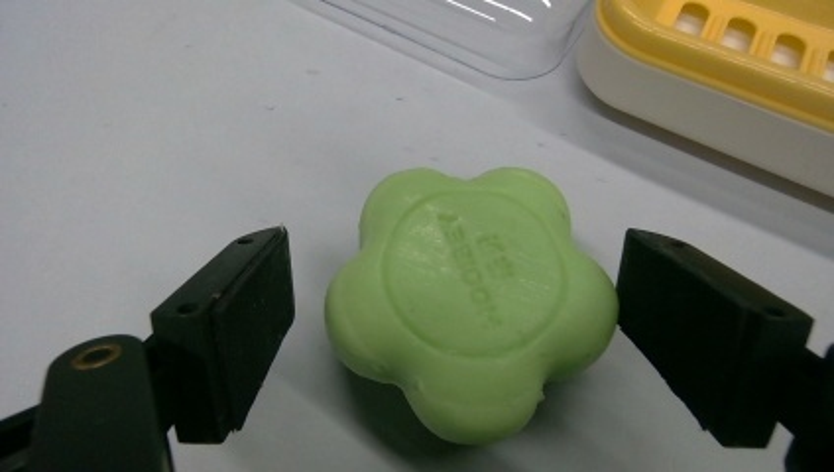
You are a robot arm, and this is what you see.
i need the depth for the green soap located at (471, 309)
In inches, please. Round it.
3 inches
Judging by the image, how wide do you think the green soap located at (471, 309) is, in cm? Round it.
6 centimeters
